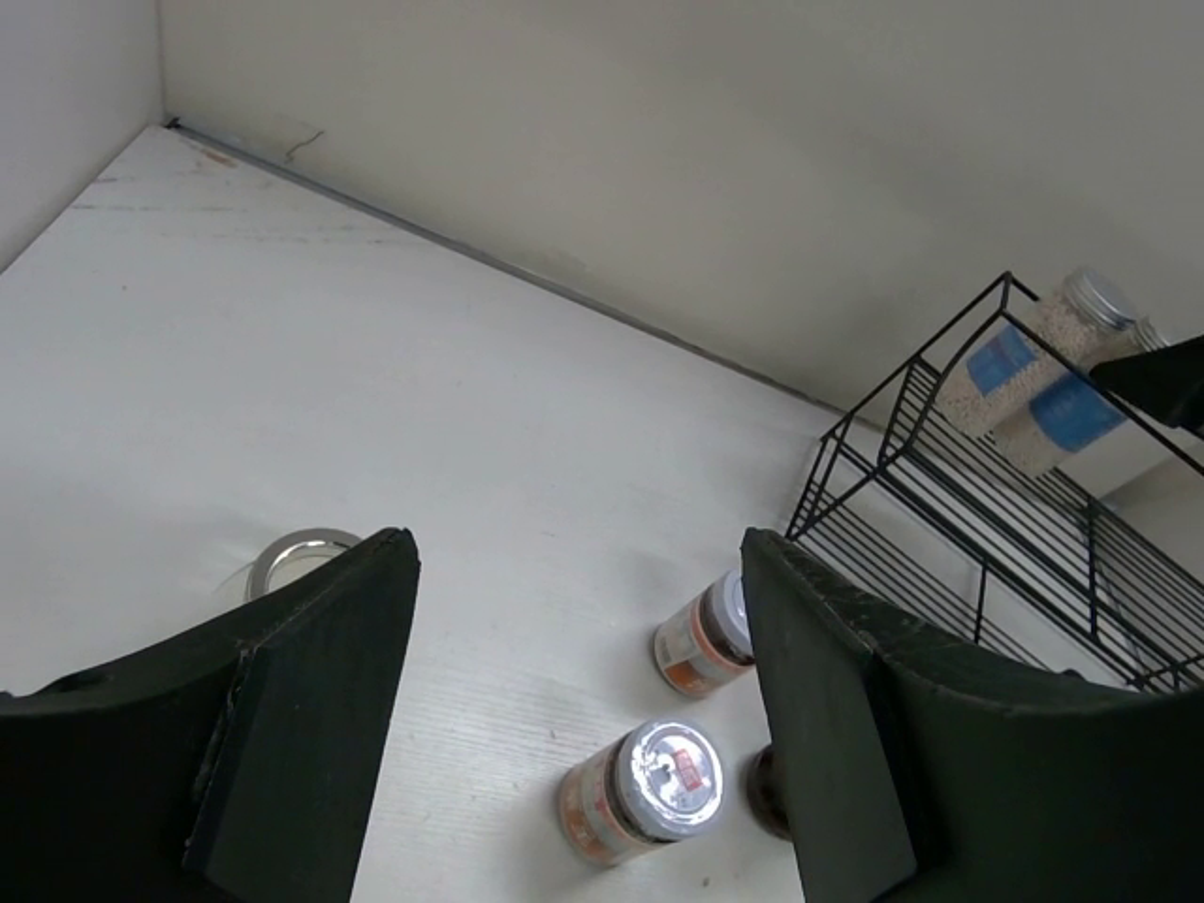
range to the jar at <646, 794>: 0.369 meters
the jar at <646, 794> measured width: 0.057 meters
